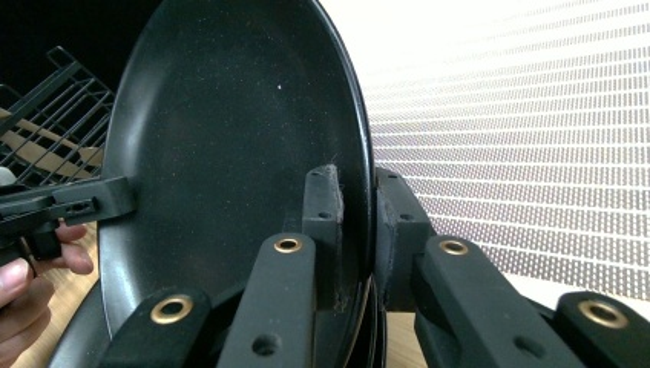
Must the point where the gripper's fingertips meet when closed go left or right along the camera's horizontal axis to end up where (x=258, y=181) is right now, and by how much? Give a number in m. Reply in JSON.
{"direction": "left", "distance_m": 0.040}

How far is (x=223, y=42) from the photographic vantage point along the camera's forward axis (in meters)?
0.173

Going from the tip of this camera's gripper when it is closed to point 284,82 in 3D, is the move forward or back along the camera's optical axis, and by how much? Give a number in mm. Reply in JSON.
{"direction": "forward", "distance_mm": 35}

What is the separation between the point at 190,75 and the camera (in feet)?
0.622

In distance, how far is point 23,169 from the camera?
33.2cm

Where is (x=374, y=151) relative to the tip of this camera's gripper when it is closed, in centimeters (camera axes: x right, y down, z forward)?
(2.7, -3.0, 12.5)

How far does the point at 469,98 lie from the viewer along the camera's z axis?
22.5 cm

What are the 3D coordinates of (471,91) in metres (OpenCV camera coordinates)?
(0.102, -0.064, 0.229)

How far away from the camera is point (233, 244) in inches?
6.42

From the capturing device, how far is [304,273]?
0.063 m

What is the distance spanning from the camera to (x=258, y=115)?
163 millimetres

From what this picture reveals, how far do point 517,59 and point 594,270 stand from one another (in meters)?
0.156

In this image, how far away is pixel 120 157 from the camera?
21.4 cm

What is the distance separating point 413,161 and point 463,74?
86mm

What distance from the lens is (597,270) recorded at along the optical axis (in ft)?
0.434

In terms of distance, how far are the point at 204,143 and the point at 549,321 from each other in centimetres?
17.1

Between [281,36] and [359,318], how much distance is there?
116 millimetres

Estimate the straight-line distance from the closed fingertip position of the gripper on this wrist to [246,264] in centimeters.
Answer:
6.9

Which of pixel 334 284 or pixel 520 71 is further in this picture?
pixel 520 71

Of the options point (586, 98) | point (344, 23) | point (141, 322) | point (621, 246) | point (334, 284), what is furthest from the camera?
point (344, 23)

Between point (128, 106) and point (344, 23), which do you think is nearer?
point (128, 106)

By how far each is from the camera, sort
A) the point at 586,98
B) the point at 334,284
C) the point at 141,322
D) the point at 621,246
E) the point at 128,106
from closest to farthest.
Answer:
the point at 141,322
the point at 334,284
the point at 621,246
the point at 586,98
the point at 128,106

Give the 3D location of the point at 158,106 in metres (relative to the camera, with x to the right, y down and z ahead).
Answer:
(-0.103, -0.048, 0.205)

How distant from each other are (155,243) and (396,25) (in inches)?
11.92

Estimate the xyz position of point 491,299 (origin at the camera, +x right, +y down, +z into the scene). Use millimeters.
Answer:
(29, 20, 57)

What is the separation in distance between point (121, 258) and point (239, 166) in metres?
0.106
